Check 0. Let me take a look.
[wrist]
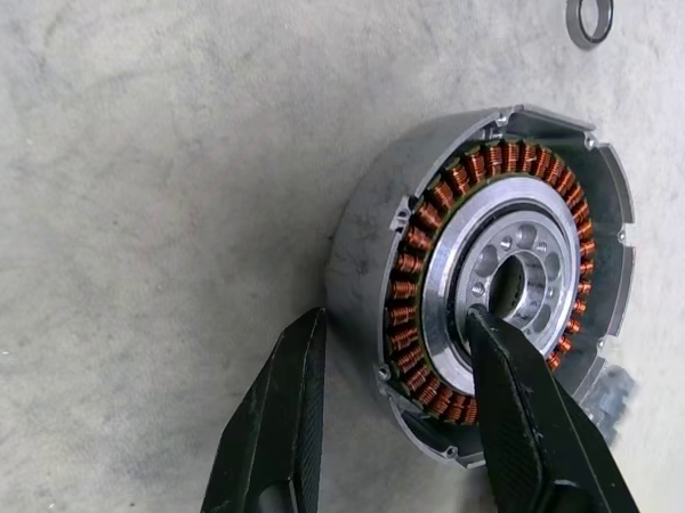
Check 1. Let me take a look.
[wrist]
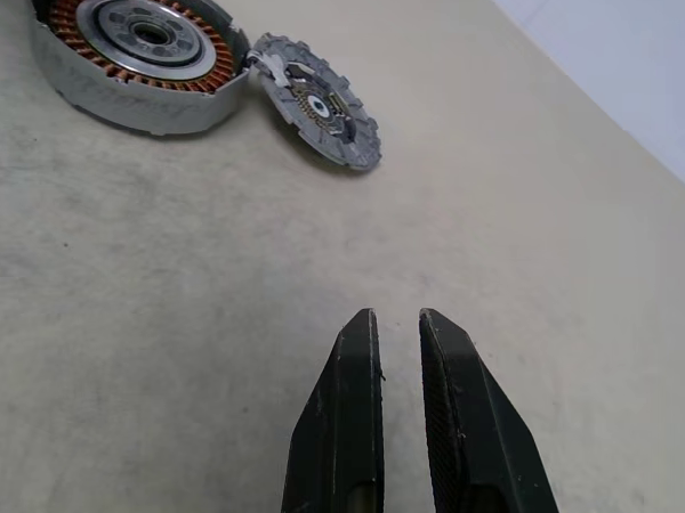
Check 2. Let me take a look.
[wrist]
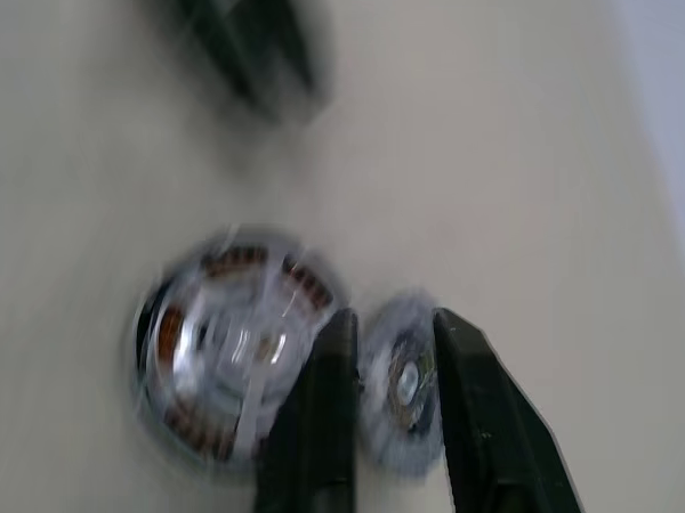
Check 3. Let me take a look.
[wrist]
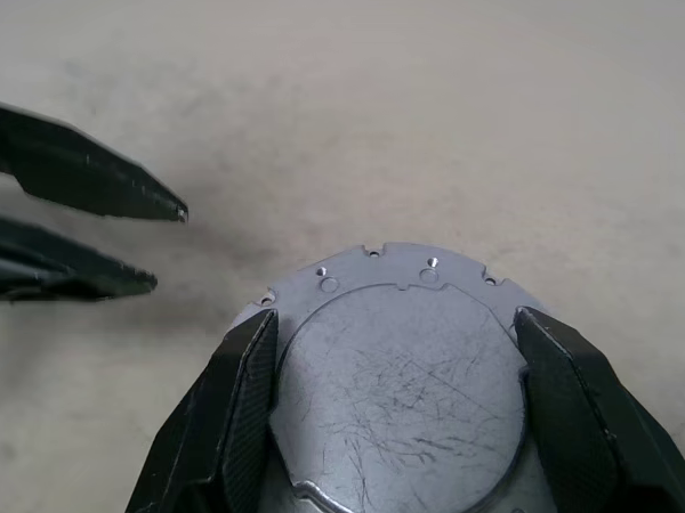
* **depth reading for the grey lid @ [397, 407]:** 3.5 inches
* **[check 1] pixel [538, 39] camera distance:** 22.5 inches
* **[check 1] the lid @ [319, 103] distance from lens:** 9.1 inches
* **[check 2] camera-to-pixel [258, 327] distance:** 6.5 inches
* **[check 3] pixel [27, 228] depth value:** 4.3 inches
